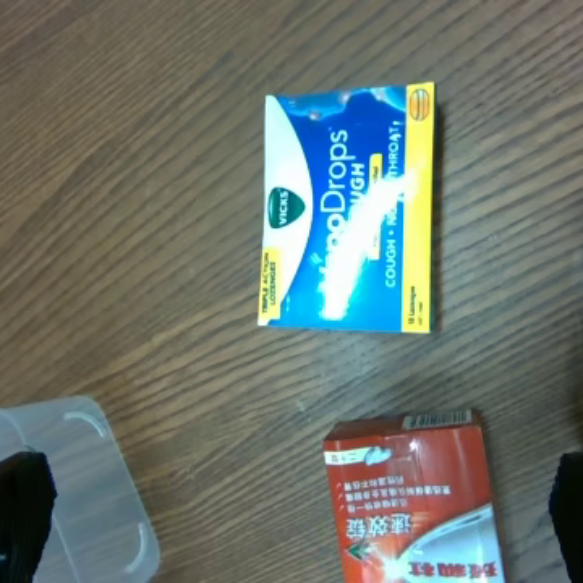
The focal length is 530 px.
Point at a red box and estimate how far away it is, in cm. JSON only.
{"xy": [405, 462], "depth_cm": 22.8}
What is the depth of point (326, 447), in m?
0.24
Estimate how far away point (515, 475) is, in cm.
24.3
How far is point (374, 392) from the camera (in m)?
0.26
